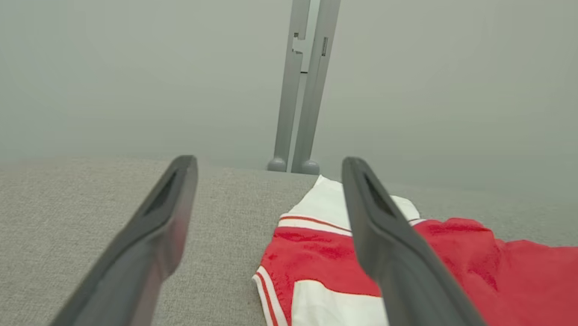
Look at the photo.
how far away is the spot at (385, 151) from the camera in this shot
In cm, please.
80.9cm
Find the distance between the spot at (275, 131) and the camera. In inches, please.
30.2in
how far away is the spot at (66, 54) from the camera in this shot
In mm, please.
637mm
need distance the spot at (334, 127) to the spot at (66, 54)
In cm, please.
54.3cm
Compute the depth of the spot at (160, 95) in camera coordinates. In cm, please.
69.7cm
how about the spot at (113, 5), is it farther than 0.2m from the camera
yes
